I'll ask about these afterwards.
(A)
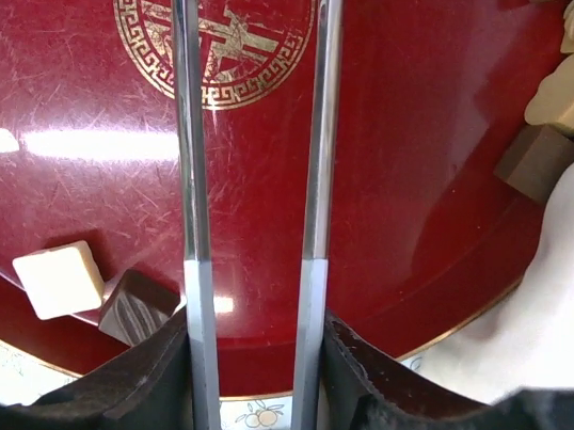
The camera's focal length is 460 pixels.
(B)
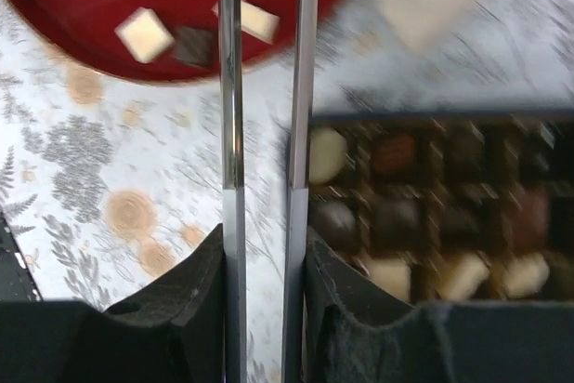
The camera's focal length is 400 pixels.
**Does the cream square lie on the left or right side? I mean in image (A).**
left

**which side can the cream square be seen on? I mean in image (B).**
left

